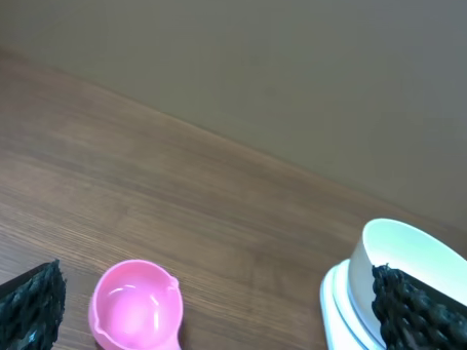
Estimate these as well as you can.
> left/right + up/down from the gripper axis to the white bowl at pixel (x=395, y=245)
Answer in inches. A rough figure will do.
8 in right, then 7 in down.
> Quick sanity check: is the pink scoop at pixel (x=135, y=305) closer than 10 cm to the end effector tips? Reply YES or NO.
NO.
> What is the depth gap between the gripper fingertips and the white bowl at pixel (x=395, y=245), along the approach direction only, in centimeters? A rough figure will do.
24 cm.
